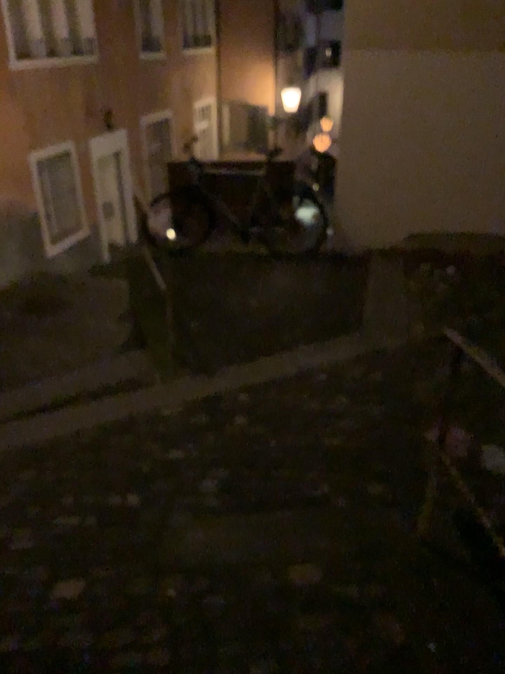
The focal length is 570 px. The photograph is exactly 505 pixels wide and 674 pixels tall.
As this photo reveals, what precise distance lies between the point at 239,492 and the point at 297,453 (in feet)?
1.40

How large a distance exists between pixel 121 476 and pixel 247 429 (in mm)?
699

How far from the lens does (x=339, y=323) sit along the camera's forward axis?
421 cm

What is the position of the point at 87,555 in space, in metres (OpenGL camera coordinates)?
(-0.59, -0.81, -2.03)

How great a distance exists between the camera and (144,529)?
216 centimetres

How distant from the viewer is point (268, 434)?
2.88 meters

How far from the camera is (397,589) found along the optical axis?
1759mm

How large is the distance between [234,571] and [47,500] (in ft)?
3.12

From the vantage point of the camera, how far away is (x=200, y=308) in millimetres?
4695

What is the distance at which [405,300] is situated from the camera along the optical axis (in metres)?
4.46

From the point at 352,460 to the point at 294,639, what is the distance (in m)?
1.14

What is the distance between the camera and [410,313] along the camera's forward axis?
422 cm

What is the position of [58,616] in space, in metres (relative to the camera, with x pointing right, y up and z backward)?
(-0.59, -0.87, -1.72)

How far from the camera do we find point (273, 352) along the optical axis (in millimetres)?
3838

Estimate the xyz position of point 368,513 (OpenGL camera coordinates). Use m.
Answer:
(0.45, -0.71, -2.19)

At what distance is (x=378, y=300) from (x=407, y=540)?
2.72 meters

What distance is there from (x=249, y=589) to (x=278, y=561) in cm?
17

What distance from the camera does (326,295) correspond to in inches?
190
